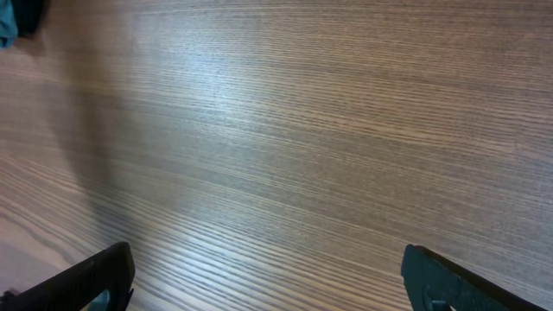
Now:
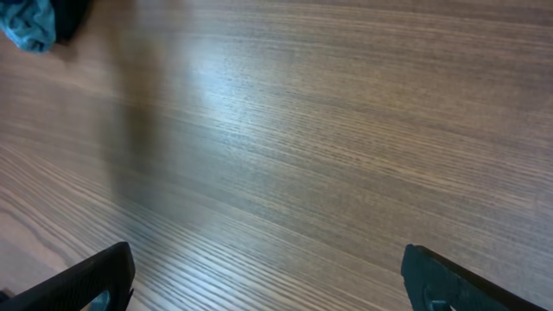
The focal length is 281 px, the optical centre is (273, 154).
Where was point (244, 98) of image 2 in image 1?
[216, 72]
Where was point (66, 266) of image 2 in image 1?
[64, 261]
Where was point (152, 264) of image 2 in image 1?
[147, 250]
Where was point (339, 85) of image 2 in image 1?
[309, 47]
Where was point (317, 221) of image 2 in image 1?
[300, 189]
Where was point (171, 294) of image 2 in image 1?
[168, 276]
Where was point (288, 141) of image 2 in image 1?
[263, 111]
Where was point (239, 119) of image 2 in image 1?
[213, 95]
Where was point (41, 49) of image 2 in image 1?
[4, 44]
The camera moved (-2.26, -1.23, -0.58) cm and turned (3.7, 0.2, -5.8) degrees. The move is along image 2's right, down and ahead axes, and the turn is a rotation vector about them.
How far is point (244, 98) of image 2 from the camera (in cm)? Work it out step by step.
Match in image 1: (216, 72)
Lens distortion: small
Corrected for the turn = (216, 72) rotated by (-3.7, -0.2, 5.8) degrees = (223, 86)
Parallax in x = 223 - 244 = -21 px
Pixels from centre = 223 - 273 = -50 px
Depth = (focal length * move right - pixels from centre * move ahead) / parallax = (281 * (-2.26) - (-50) * (-0.58)) / (-21) = (-635.06 - 29) / (-21) = -664.06 / (-21) = 31.6 cm
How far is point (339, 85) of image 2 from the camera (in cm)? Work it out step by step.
Match in image 1: (309, 47)
Lens distortion: small
Corrected for the turn = (309, 47) rotated by (-3.7, -0.2, 5.8) degrees = (317, 71)
Parallax in x = 317 - 339 = -22 px
Pixels from centre = 317 - 273 = 44 px
Depth = (focal length * move right - pixels from centre * move ahead) / parallax = (281 * (-2.26) - 44 * (-0.58)) / (-22) = (-635.06 - (-25.52)) / (-22) = -609.54 / (-22) = 27.7 cm
